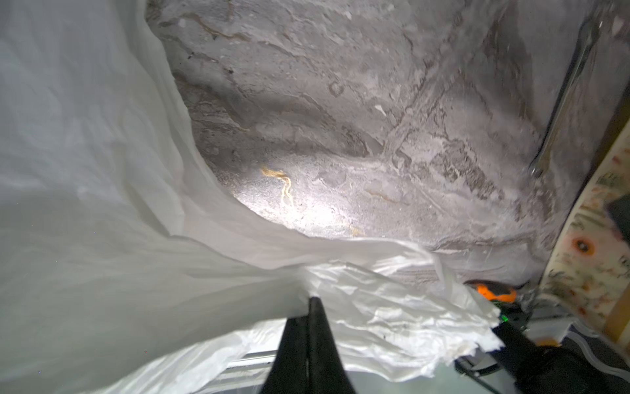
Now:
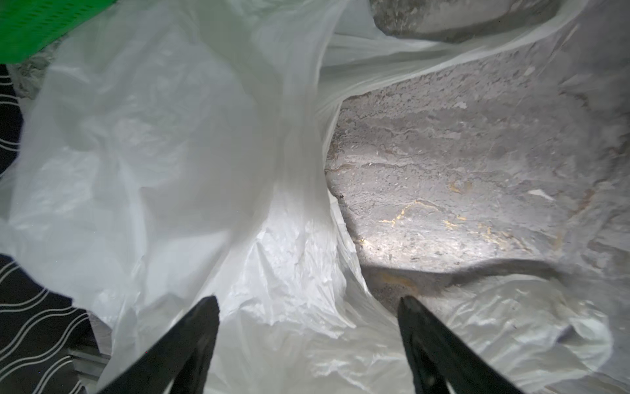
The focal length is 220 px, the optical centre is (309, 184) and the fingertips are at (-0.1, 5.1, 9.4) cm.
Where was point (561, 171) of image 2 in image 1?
[392, 95]
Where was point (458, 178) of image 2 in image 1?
[336, 82]
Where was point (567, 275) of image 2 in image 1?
[383, 172]
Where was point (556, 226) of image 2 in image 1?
[383, 136]
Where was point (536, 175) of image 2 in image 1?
[380, 93]
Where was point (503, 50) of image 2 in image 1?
out of view
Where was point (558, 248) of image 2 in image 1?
[382, 152]
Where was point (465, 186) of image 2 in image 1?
[339, 90]
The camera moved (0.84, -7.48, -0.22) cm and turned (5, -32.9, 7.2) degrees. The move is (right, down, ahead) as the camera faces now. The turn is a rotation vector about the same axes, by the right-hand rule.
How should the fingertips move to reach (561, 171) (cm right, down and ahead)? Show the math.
Match in image 1: (392, 95)
Lens distortion: small
With the camera's turn undone = (392, 95) rotated by (-5, 32.9, -7.2) degrees = (574, 53)
Parallax in y = 53 - 171 = -118 px
Pixels from centre = 53 - 184 = -131 px
Depth = (focal length * move down - pixels from centre * move ahead) / parallax = (220 * (-7.48) - (-131) * (-0.22)) / (-118) = (-1645.6 - 28.82) / (-118) = -1674.42 / (-118) = 14.2 cm
Right of the camera: about 16.2 cm
Down from the camera: about -0.7 cm
From the fingertips = (right, down, depth) - fingertips = (16.2, -0.7, 14.2) - (-0.1, 5.1, 9.4) = (16.3, -5.8, 4.8) cm
Between the fingers? no
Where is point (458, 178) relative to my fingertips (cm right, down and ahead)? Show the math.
Match in image 1: (336, 82)
Lens distortion: small
With the camera's turn undone = (336, 82) rotated by (-5, 32.9, -7.2) degrees = (470, 70)
Parallax in y = 70 - 178 = -108 px
Pixels from centre = 70 - 184 = -114 px
Depth = (focal length * move down - pixels from centre * move ahead) / parallax = (220 * (-7.48) - (-114) * (-0.22)) / (-108) = (-1645.6 - 25.08) / (-108) = -1670.68 / (-108) = 15.5 cm
Right of the camera = (x - centre x) * depth / focal length = (458 - 309) * 15.5 / 220 = 10.5 cm
Down from the camera = (y - centre y) * depth / focal length = (178 - 184) * 15.5 / 220 = -0.4 cm
From the fingertips = (right, down, depth) - fingertips = (10.5, -0.4, 15.5) - (-0.1, 5.1, 9.4) = (10.6, -5.5, 6.1) cm
Between the fingers? no
